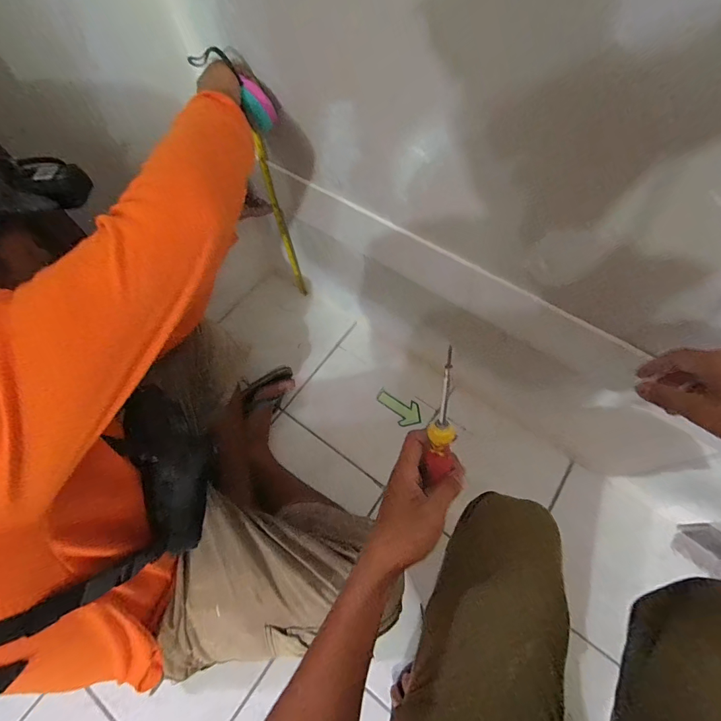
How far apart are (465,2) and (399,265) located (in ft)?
1.196

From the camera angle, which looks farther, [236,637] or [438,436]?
[236,637]

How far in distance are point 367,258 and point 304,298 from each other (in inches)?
14.83

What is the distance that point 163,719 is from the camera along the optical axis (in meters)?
0.670

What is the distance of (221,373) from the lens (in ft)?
2.498

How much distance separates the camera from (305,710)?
0.973 feet

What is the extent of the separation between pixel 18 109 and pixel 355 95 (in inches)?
15.89

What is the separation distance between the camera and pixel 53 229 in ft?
1.278

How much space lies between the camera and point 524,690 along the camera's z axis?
15.61 inches

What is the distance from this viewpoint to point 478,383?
819mm

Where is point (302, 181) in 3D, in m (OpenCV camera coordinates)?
(-0.100, -0.311, 0.642)

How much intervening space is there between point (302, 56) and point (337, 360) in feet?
2.074

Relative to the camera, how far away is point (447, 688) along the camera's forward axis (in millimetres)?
403

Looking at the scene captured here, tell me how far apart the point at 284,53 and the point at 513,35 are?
0.293 metres

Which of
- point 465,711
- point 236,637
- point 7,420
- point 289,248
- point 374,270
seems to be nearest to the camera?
point 7,420

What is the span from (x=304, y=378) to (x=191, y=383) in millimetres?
310

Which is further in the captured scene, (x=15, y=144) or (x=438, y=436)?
(x=15, y=144)

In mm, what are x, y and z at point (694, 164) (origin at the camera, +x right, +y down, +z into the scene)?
(285, -168, 316)

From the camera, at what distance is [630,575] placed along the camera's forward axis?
28.92 inches

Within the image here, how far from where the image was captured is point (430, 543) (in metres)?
0.353

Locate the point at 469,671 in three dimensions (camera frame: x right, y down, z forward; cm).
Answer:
(12.1, 34.4, 41.0)

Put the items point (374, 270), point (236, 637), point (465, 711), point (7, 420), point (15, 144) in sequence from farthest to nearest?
point (374, 270) > point (236, 637) > point (15, 144) > point (465, 711) > point (7, 420)

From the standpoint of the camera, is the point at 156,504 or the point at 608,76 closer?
the point at 608,76
